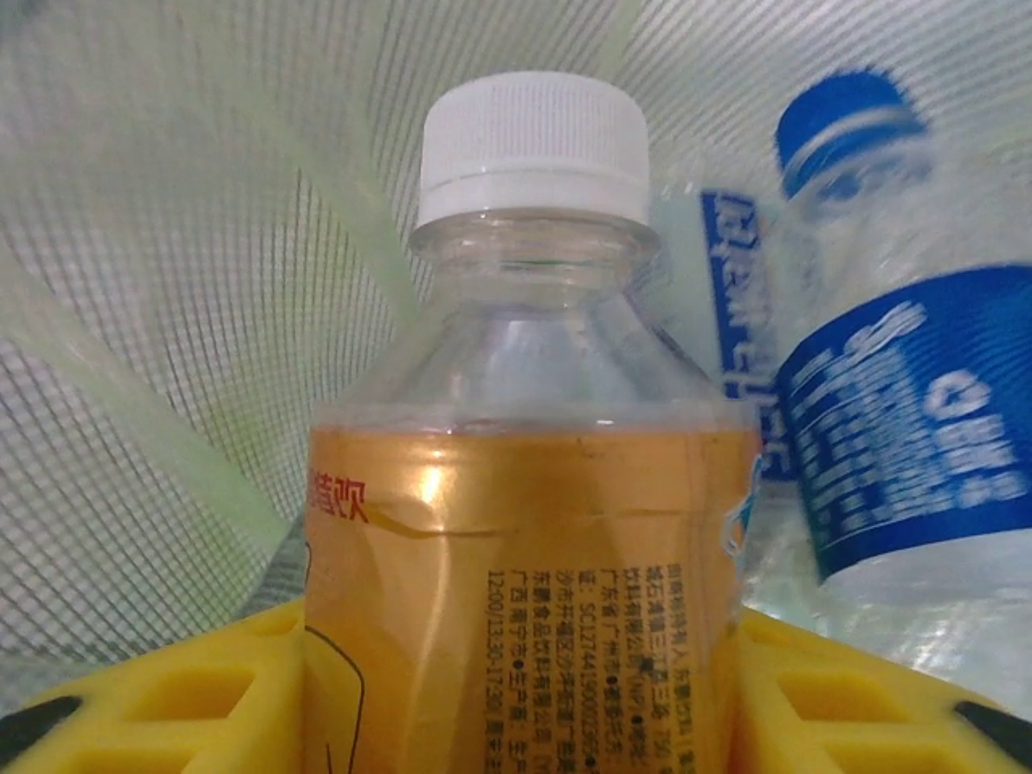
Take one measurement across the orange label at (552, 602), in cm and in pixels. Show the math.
Physical span ≈ 4.3 cm
Endpoints: (306, 601), (735, 604)
Span in the image = √((735 - 306)² + (604 - 601)²) = 429 px
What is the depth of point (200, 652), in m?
0.074
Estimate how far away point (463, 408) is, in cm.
6.1
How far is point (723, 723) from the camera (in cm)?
6.3
